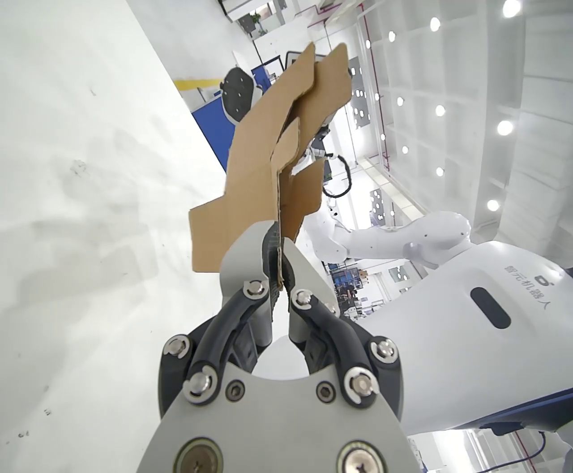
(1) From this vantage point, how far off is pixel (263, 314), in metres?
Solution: 0.090 metres
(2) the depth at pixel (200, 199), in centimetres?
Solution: 47.4 centimetres
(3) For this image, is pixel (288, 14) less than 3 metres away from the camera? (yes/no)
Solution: No
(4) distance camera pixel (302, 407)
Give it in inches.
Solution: 2.2 inches
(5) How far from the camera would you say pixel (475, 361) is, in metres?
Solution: 0.281 metres
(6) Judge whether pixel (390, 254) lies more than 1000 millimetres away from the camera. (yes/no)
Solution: No
